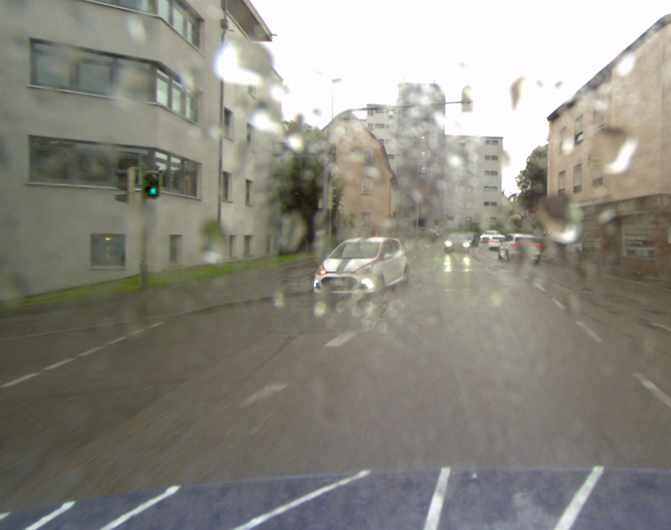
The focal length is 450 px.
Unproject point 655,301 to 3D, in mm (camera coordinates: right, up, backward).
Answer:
(8241, -988, -10066)

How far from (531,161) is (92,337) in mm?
48258

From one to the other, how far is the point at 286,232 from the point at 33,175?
53.8 feet

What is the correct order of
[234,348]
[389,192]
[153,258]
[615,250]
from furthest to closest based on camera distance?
1. [389,192]
2. [615,250]
3. [153,258]
4. [234,348]

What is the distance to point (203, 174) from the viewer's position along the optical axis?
795 inches

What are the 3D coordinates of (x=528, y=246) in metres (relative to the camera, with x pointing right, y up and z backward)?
(10.11, 0.93, -21.75)

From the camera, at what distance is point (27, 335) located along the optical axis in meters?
10.5

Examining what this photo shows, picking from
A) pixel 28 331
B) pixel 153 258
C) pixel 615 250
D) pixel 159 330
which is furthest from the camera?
pixel 615 250

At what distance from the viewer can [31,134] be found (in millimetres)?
15949

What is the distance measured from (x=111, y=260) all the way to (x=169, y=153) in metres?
4.05

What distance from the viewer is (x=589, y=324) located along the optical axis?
762 cm

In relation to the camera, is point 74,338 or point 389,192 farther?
point 389,192

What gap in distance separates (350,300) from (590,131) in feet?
57.8

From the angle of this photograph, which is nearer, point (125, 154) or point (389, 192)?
point (125, 154)

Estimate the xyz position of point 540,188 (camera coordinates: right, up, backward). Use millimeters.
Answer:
(23434, 8669, -47129)

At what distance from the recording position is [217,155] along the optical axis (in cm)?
2137

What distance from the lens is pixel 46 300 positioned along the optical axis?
1427 centimetres

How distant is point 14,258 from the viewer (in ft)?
53.0

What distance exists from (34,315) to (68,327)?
1757 millimetres

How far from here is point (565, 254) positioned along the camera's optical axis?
83.0 feet

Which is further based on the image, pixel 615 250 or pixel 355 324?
pixel 615 250

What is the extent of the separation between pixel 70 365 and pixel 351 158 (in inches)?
1426

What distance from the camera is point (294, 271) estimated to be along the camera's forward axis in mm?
17811
